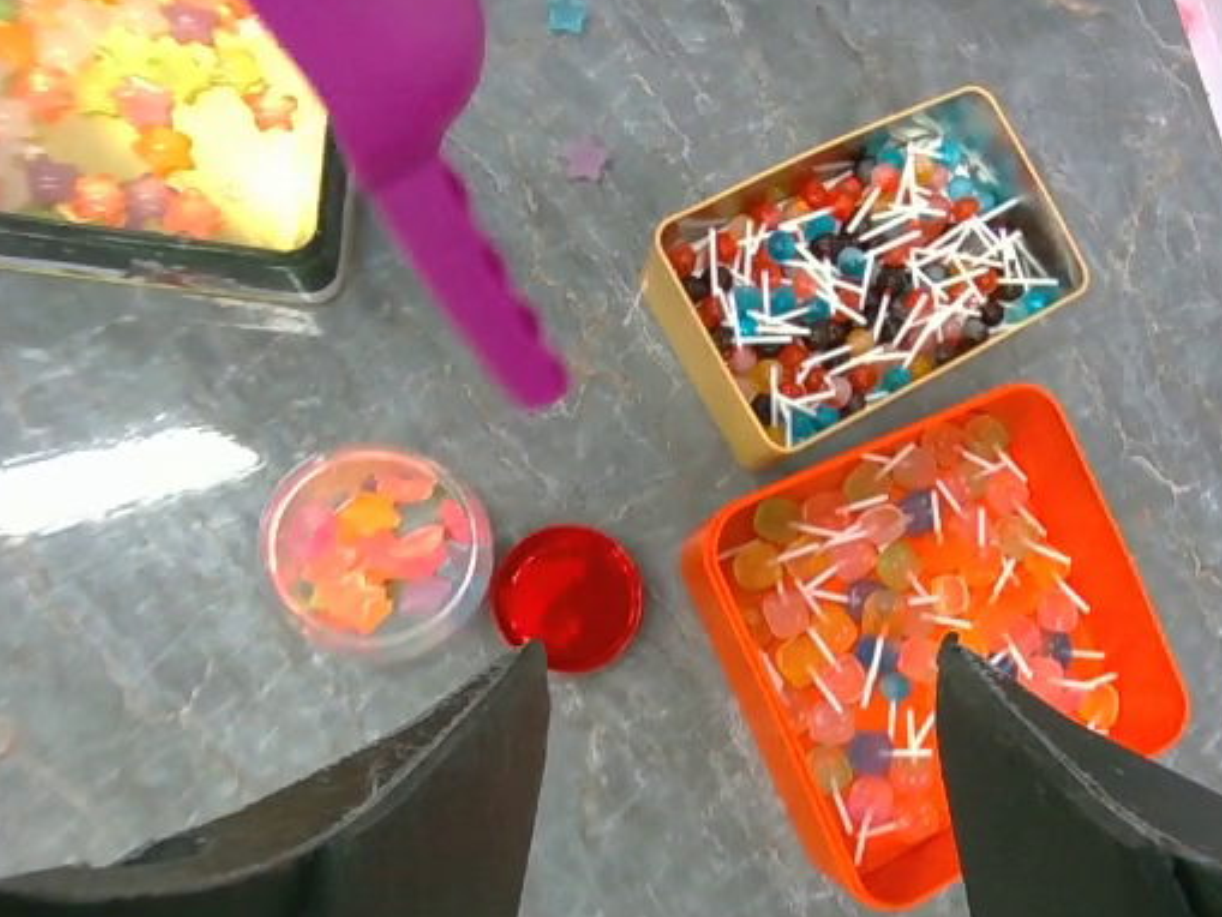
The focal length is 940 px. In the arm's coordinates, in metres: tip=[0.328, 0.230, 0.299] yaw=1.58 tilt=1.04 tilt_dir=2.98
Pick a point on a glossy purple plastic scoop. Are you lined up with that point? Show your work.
Glossy purple plastic scoop: at (387, 34)
Spot straight below the gripper: (577, 678)
Offset right in the image ≈ -0.063 m
Offset up in the image ≈ 0.133 m
Image right, in the arm's axes = (cos(yaw), sin(yaw)) = (cos(1.58), sin(1.58)) = (-0.009, 1.000)
Image up, in the arm's axes = (-sin(yaw), cos(yaw)) = (-1.000, -0.009)
Move = offset right × image right + offset up × image up = -0.063 × (-0.009, 1.000) + 0.133 × (-1.000, -0.009) = (-0.132, -0.064) m
Goal = tip + move = (0.328, 0.230) + (-0.132, -0.064) = (0.196, 0.166) m
Distance to move = √((-0.132)² + (-0.064)²) = 0.147 m
Lined up (within 0.02 m)? 0.147 ≥ 0.02, so no
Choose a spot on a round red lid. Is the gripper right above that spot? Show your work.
Round red lid: at (570, 591)
Spot straight below the gripper: (577, 678)
Offset right in the image ≈ -0.005 m
Offset up in the image ≈ 0.038 m
Image right, in the arm's axes = (cos(yaw), sin(yaw)) = (cos(1.58), sin(1.58)) = (-0.009, 1.000)
Image up, in the arm's axes = (-sin(yaw), cos(yaw)) = (-1.000, -0.009)
Move = offset right × image right + offset up × image up = -0.005 × (-0.009, 1.000) + 0.038 × (-1.000, -0.009) = (-0.038, -0.005) m
Goal = tip + move = (0.328, 0.230) + (-0.038, -0.005) = (0.290, 0.225) m
Distance to move = √((-0.038)² + (-0.005)²) = 0.038 m
Lined up (within 0.02 m)? 0.038 ≥ 0.02, so no
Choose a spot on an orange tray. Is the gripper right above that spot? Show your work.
Orange tray: at (899, 874)
Spot straight below the gripper: (577, 678)
Offset right in the image ≈ 0.140 m
Offset up in the image ≈ -0.088 m
Image right, in the arm's axes = (cos(yaw), sin(yaw)) = (cos(1.58), sin(1.58)) = (-0.009, 1.000)
Image up, in the arm's axes = (-sin(yaw), cos(yaw)) = (-1.000, -0.009)
Move = offset right × image right + offset up × image up = 0.140 × (-0.009, 1.000) + (-0.088) × (-1.000, -0.009) = (0.087, 0.141) m
Goal = tip + move = (0.328, 0.230) + (0.087, 0.141) = (0.415, 0.371) m
Distance to move = √(0.087² + 0.141²) = 0.166 m
Lined up (within 0.02 m)? 0.166 ≥ 0.02, so no
